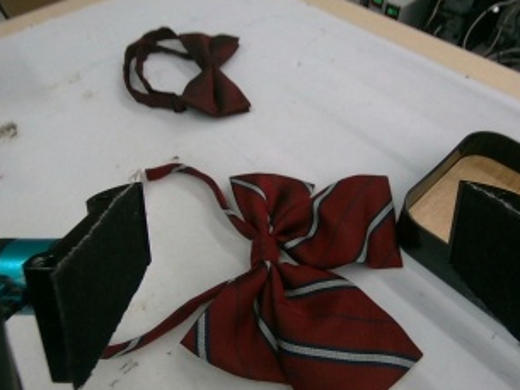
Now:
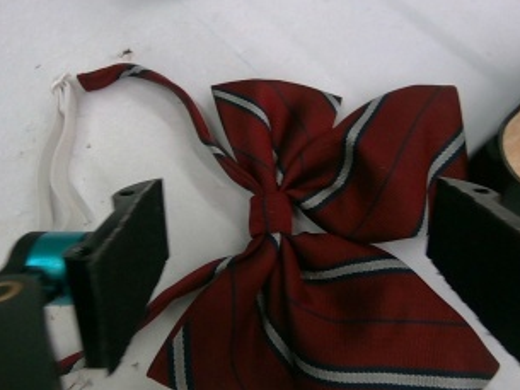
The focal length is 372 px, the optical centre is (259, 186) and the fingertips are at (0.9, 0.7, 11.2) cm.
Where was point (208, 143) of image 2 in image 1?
[225, 208]
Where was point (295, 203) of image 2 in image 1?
[280, 245]
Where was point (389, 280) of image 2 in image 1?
[341, 292]
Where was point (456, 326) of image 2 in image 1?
[388, 323]
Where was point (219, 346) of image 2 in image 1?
[227, 329]
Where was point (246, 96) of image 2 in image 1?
[252, 181]
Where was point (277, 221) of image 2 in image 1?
[269, 254]
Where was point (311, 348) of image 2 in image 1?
[288, 331]
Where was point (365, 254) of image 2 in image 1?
[326, 276]
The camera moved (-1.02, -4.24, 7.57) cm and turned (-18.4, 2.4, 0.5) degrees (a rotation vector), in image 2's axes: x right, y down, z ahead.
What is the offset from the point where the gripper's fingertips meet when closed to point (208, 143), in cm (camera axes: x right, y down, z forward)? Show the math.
Match in image 1: (225, 208)
Lens distortion: small
Without the rotation = (225, 208) rotated by (18.4, -2.4, -0.5) degrees = (207, 86)
Disparity in y = 86 - 143 = -57 px
Pixels from centre = 86 - 186 = -100 px
Depth = (focal length * move down - pixels from centre * move ahead) / disparity = (372 * (-4.24) - (-100) * 7.57) / (-57) = (-1577.28 - (-757)) / (-57) = -820.28 / (-57) = 14.4 cm
Right of the camera = (x - centre x) * depth / focal length = (208 - 259) * 14.4 / 372 = -2.0 cm
Down from the camera = (y - centre y) * depth / focal length = (143 - 186) * 14.4 / 372 = -1.7 cm
Offset = (right, down, depth) - fingertips = (-2.0, -1.7, 14.4) - (0.9, 0.7, 11.2) = (-2.9, -2.4, 3.2) cm
Between the fingers? no
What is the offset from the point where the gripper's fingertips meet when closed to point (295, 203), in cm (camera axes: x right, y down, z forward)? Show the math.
Match in image 1: (280, 245)
Lens distortion: small
Without the rotation = (280, 245) rotated by (18.4, -2.4, -0.5) degrees = (264, 124)
Disparity in y = 124 - 203 = -79 px
Pixels from centre = 124 - 186 = -62 px
Depth = (focal length * move down - pixels from centre * move ahead) / disparity = (372 * (-4.24) - (-62) * 7.57) / (-79) = (-1577.28 - (-469.34)) / (-79) = -1107.94 / (-79) = 14.0 cm
Right of the camera = (x - centre x) * depth / focal length = (295 - 259) * 14.0 / 372 = 1.4 cm
Down from the camera = (y - centre y) * depth / focal length = (203 - 186) * 14.0 / 372 = 0.6 cm
Offset = (right, down, depth) - fingertips = (1.4, 0.6, 14.0) - (0.9, 0.7, 11.2) = (0.5, -0.1, 2.8) cm
Between the fingers? no
